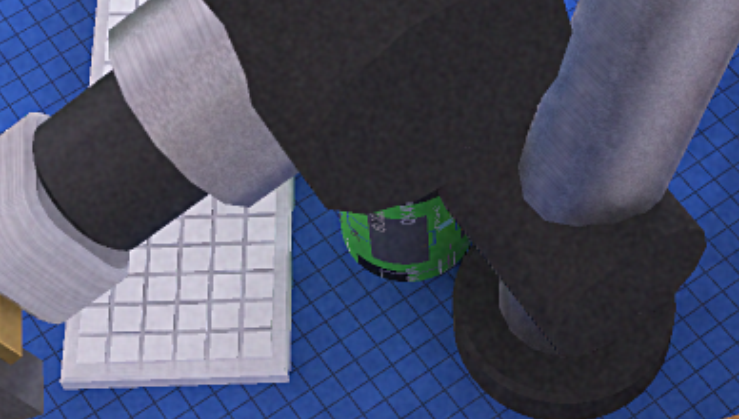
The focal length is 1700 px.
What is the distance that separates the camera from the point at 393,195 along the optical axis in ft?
1.790

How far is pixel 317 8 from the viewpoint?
0.490m

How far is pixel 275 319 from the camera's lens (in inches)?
39.04

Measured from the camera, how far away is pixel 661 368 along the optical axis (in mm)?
976

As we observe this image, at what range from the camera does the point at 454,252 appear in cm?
99.8

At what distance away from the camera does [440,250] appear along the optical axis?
0.984m

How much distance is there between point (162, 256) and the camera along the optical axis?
1.013 metres

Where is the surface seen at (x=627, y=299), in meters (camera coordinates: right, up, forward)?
(0.132, -0.046, 0.866)

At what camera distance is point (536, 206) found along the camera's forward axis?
2.762 feet

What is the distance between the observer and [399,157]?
0.529 m

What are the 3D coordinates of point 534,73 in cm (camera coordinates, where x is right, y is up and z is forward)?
(5.2, 4.3, 53.7)
